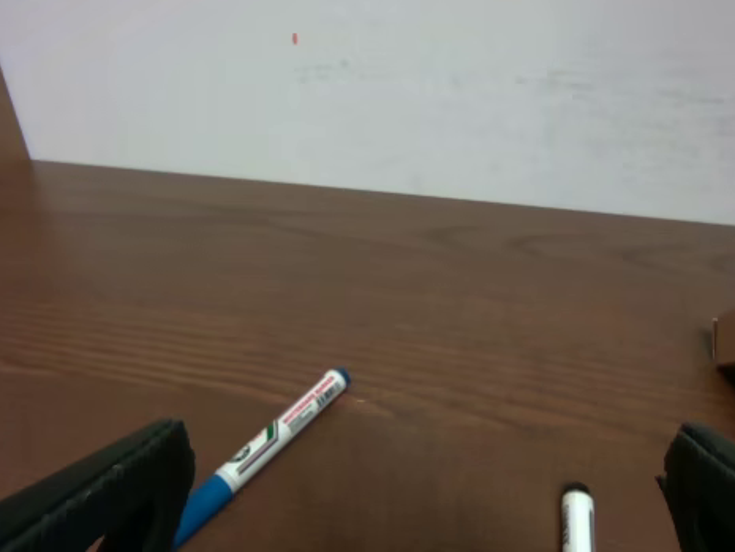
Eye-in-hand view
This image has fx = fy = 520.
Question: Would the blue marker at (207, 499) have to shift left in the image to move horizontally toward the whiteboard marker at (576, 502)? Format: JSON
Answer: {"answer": "no"}

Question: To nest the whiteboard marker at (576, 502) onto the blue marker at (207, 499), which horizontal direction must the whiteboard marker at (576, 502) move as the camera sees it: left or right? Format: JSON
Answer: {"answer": "left"}

